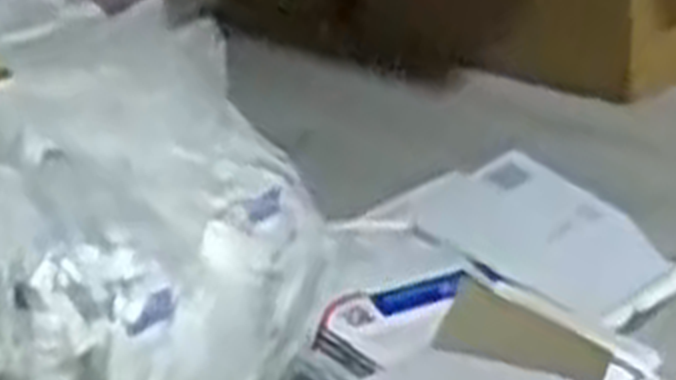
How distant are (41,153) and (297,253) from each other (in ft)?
0.766

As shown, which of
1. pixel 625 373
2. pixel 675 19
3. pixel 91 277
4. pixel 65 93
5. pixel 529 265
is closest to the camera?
pixel 91 277

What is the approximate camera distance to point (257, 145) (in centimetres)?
138.5

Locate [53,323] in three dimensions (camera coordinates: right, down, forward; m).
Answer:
(-0.207, 0.097, 1.155)

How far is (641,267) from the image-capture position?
5.270 ft

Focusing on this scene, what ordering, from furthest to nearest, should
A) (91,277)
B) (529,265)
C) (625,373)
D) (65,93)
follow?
(529,265) → (625,373) → (65,93) → (91,277)

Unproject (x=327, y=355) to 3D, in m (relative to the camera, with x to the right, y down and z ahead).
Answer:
(-0.010, 0.153, 1.455)

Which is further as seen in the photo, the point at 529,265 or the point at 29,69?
the point at 529,265

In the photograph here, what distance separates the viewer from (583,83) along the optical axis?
2.176 metres

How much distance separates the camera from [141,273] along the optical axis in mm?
1180

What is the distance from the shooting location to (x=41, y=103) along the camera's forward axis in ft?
4.174

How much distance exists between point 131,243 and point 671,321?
2.166ft

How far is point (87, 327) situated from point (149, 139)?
187mm

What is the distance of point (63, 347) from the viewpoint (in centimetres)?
115.9

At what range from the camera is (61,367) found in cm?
116.2

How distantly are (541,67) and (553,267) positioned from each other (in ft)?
2.129

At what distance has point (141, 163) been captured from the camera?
1289 millimetres

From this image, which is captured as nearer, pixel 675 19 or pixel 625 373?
pixel 625 373

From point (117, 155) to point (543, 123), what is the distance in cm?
105.9

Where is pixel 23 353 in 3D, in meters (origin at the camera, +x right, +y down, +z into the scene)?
(-0.229, 0.119, 1.155)

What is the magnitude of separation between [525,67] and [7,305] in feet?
3.898

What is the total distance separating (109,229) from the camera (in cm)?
117.3
